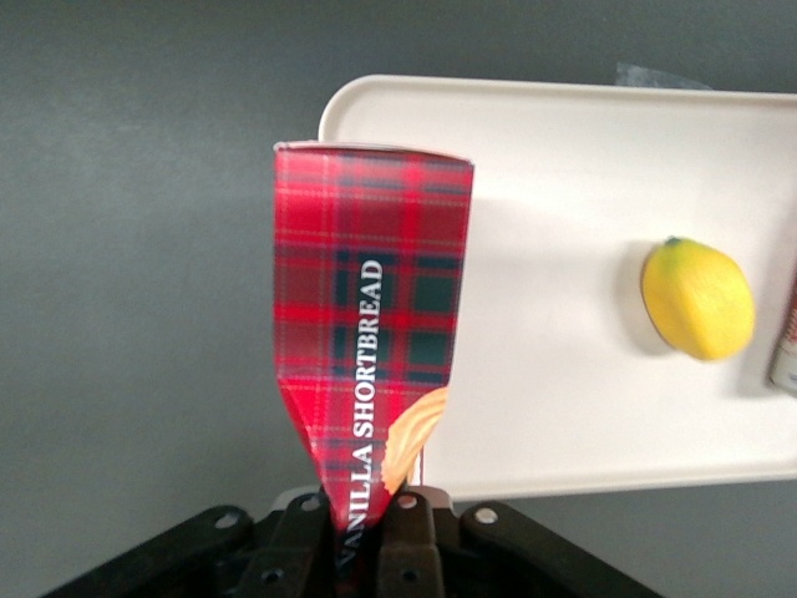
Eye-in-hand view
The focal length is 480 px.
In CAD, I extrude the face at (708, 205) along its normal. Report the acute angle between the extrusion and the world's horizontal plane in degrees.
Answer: 90
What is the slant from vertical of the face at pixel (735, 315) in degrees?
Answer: 87
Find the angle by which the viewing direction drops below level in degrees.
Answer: 77
